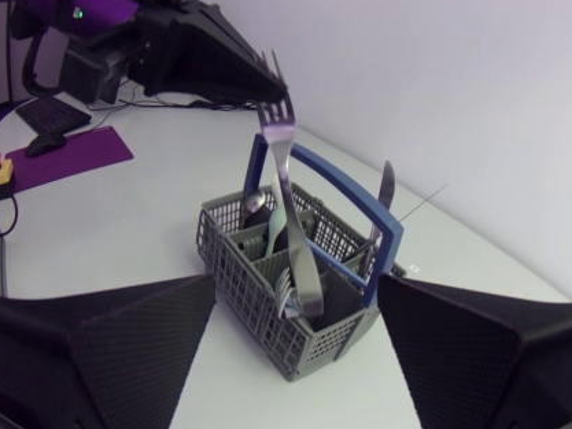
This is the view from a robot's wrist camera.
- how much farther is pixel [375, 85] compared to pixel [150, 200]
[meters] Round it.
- 0.20 meters behind.
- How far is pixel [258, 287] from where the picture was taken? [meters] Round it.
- 0.30 meters from the camera.
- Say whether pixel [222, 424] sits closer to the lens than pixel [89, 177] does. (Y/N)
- Y
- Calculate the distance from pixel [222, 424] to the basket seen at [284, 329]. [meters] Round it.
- Roughly 0.13 meters.
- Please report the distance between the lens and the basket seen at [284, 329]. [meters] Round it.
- Maybe 0.28 meters.
